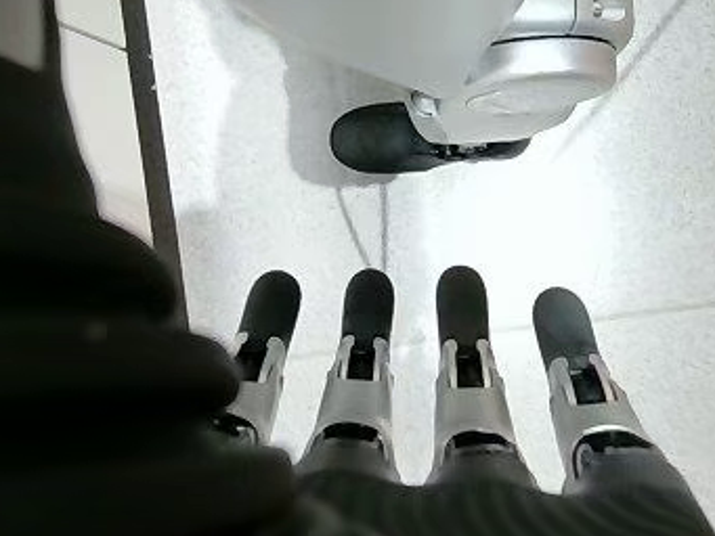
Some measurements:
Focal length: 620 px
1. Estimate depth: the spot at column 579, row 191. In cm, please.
approx. 54.9 cm
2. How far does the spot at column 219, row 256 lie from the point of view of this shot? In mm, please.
approx. 589 mm
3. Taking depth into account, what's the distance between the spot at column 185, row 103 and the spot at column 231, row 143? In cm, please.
approx. 5.6 cm
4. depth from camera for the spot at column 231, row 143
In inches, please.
approx. 22.6 in
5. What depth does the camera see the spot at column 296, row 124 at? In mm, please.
approx. 567 mm
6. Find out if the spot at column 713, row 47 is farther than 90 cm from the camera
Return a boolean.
false
